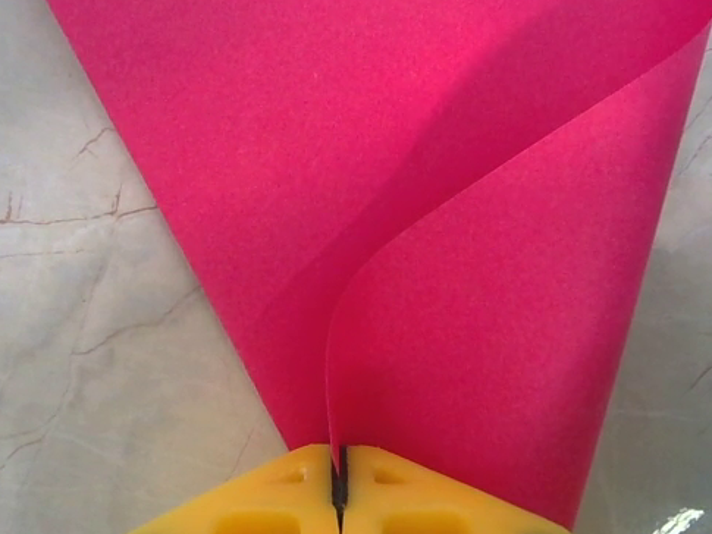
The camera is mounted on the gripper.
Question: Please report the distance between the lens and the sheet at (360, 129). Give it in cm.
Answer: 9 cm

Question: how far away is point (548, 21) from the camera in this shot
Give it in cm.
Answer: 10 cm

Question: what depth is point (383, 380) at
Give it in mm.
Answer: 94 mm

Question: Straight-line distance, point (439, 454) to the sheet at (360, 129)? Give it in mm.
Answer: 55 mm

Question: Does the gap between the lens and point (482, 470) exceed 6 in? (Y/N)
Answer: N

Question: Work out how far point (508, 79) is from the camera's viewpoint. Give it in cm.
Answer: 10 cm

